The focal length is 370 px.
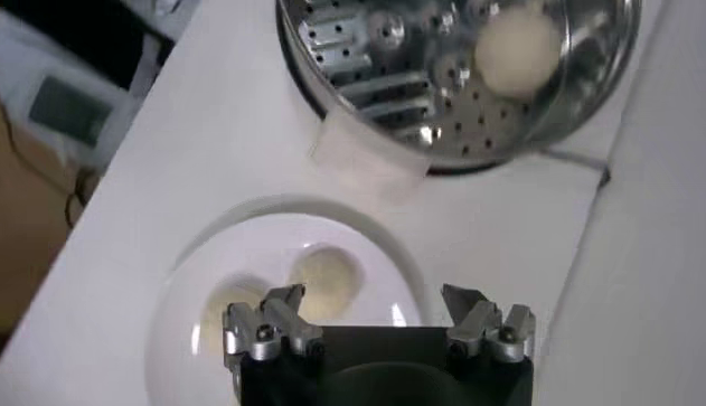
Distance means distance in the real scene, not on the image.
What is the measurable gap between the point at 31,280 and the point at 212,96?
1019mm

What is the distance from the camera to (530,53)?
0.30m

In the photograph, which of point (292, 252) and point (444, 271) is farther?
point (444, 271)

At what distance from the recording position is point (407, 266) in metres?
0.47

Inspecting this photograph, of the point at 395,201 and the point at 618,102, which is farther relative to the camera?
the point at 618,102

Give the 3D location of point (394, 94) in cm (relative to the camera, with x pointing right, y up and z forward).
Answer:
(3.7, 9.8, 33.1)

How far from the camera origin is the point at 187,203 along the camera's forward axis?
438mm

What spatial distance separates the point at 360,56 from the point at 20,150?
45.80 inches

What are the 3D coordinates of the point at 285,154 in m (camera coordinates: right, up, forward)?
(-0.084, 0.060, 0.459)

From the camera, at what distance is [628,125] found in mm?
519

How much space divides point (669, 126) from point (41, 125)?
1.26 meters

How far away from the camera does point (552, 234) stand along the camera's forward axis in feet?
1.62

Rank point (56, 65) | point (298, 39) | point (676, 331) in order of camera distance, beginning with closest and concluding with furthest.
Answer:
point (298, 39) → point (676, 331) → point (56, 65)

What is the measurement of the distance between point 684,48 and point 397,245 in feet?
1.59

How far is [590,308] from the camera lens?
17.76 inches

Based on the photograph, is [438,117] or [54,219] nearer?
[438,117]

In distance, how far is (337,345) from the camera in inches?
5.99

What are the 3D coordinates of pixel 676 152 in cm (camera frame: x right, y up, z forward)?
(43.1, 6.7, 48.0)

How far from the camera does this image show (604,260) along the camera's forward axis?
1.529 feet

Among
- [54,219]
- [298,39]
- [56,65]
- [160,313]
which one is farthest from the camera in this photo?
[54,219]

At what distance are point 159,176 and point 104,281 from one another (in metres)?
0.13

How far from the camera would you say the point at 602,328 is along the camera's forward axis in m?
0.43

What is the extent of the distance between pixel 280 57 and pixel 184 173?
0.19m
